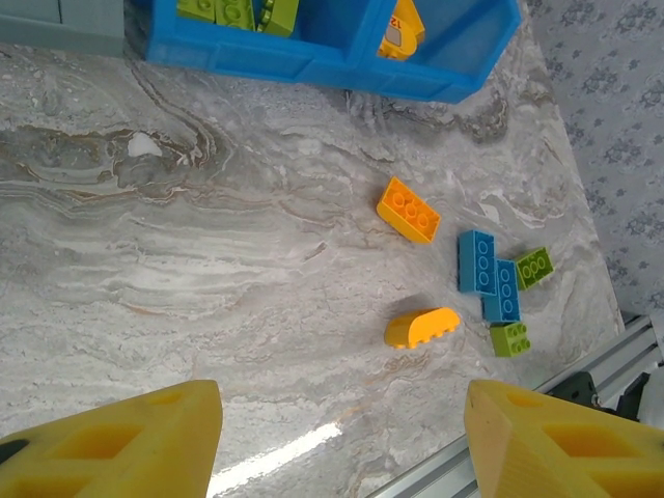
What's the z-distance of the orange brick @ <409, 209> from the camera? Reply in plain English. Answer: 0.376 meters or so.
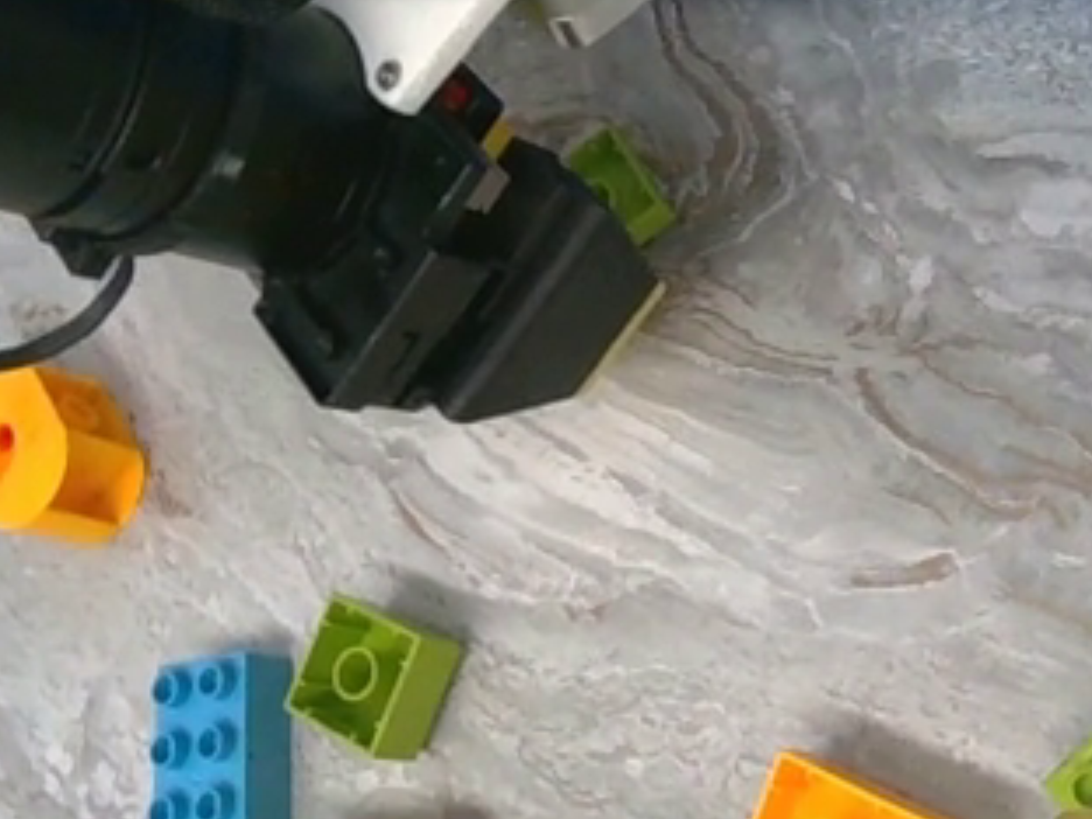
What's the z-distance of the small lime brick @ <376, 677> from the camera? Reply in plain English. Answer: 0.337 meters or so.
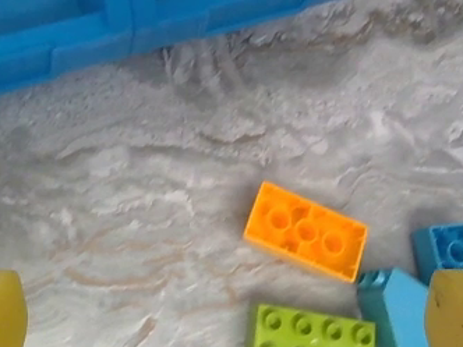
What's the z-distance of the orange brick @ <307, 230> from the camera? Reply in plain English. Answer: 0.294 meters or so.
